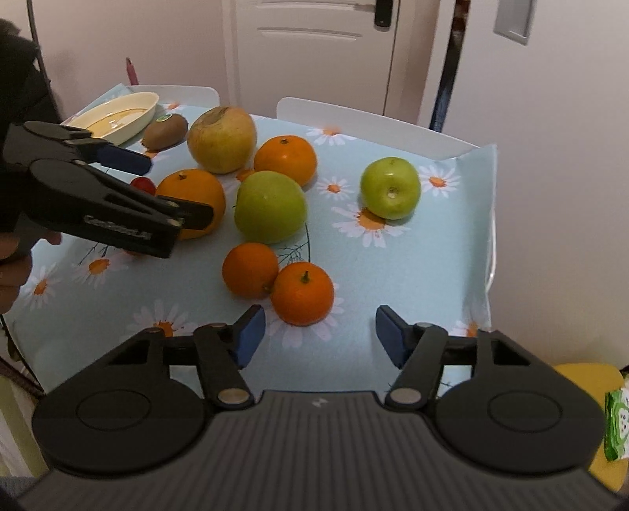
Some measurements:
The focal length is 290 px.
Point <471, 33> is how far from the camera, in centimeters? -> 25.0 centimeters.
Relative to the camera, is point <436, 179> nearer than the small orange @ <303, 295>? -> No.
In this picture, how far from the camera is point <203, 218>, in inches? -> 7.3 inches.
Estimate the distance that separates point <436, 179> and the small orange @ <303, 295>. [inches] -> 8.4 inches.
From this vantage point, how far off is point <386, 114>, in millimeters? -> 1147 millimeters.
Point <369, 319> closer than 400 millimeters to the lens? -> Yes.
